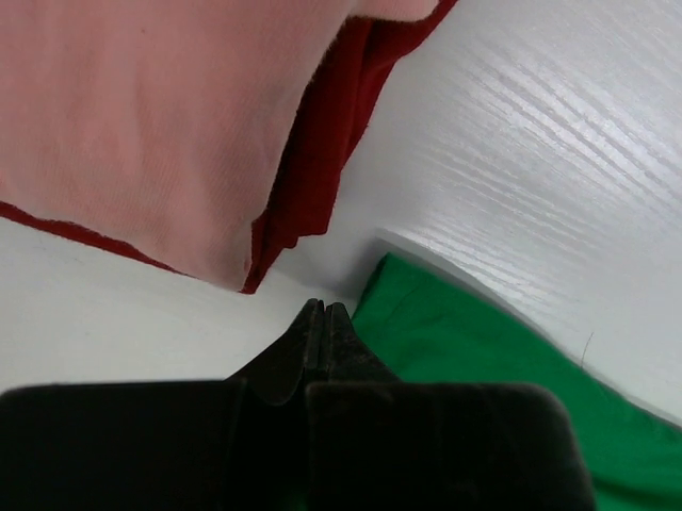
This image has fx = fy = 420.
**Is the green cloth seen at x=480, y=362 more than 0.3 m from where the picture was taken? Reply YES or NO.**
NO

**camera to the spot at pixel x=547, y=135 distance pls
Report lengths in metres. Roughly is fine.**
Approximately 0.12 m.

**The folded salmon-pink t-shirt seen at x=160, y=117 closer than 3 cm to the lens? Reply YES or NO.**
NO

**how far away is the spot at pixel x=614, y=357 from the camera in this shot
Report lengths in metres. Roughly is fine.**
Around 0.17 m.

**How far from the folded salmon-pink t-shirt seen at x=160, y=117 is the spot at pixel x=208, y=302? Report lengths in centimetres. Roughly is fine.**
Close to 11 cm.

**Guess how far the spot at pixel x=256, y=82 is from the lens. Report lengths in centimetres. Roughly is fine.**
It's roughly 6 cm from the lens.

